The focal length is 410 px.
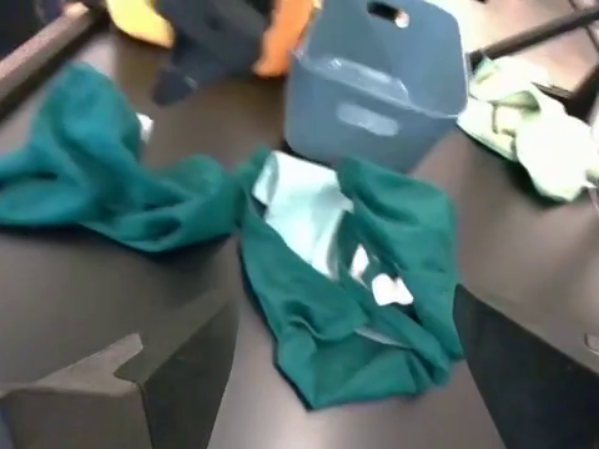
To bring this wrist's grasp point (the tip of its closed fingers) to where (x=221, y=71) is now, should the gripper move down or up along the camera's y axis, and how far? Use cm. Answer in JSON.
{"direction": "up", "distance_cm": 11.7}

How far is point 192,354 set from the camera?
0.075 m

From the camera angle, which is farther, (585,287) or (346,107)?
(585,287)

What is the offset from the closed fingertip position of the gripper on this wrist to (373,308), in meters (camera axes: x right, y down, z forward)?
(0.046, 0.047, 0.209)

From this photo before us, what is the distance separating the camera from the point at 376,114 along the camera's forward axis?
1.216 ft

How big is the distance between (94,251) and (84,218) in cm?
2.8

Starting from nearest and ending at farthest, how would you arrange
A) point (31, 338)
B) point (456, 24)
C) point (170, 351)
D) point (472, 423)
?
1. point (170, 351)
2. point (31, 338)
3. point (472, 423)
4. point (456, 24)

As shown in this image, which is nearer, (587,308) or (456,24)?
(587,308)

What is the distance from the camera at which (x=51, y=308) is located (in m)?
0.304

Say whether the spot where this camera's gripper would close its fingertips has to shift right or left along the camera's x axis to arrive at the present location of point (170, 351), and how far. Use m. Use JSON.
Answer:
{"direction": "left", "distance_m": 0.035}

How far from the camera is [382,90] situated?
0.585 metres

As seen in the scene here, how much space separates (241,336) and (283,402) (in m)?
0.060

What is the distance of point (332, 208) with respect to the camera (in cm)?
38.4

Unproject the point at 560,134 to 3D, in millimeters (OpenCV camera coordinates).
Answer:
(365, -126, 550)

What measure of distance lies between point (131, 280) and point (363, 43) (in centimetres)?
45.3

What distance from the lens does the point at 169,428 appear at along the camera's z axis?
68 mm

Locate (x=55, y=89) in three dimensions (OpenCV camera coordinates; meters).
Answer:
(-0.191, -0.106, 0.321)

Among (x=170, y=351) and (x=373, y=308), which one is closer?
(x=170, y=351)

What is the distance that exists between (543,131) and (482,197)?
0.510ft

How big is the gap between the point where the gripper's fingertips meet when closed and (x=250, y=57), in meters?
0.149

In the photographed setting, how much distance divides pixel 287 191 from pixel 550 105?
1.421 feet

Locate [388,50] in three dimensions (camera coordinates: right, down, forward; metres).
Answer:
(0.128, -0.250, 0.578)

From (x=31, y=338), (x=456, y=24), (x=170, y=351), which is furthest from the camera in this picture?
(x=456, y=24)

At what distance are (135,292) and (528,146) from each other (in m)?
0.522

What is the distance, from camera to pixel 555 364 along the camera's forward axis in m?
0.066

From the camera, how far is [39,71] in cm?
44.8

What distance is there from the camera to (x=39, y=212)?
1.073ft
